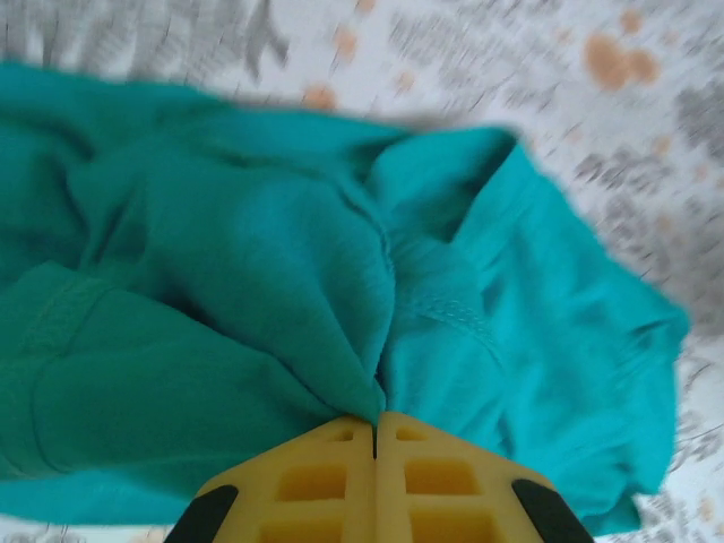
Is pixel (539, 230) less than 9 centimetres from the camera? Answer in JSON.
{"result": false}
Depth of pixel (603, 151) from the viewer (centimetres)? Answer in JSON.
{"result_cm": 31.8}
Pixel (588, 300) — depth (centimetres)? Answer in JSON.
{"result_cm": 23.9}
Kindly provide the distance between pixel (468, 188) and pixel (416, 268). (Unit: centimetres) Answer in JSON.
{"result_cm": 7.4}
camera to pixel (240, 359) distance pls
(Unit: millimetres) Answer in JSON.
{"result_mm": 111}
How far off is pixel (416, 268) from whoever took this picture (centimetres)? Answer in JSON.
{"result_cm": 18.1}
